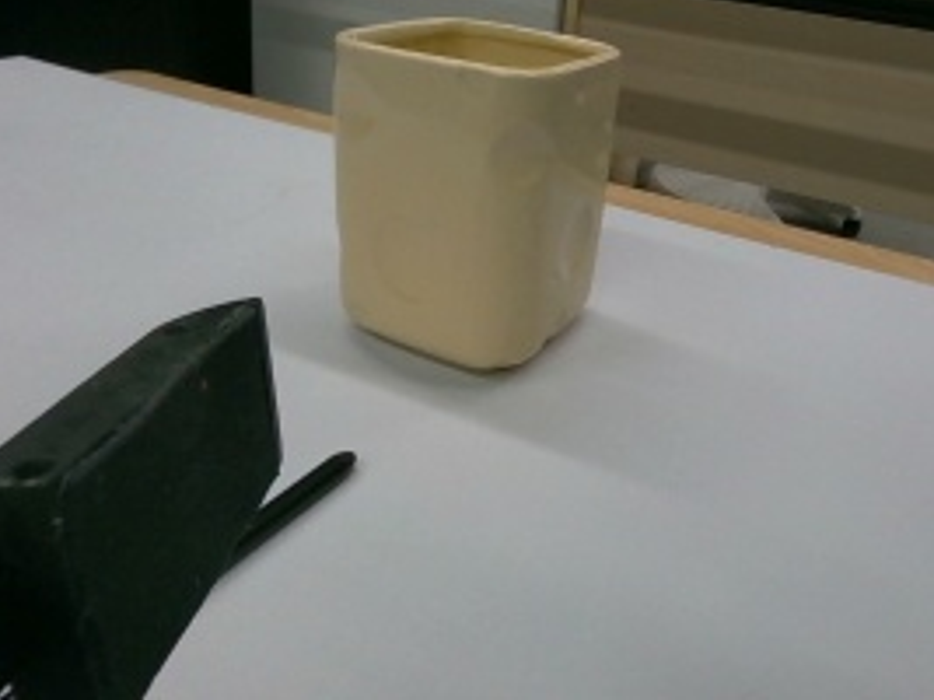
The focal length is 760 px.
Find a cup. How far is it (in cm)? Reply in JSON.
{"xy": [473, 99], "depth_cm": 22.2}
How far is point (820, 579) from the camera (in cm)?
20.1
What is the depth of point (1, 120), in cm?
46.4
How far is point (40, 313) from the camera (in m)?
0.277
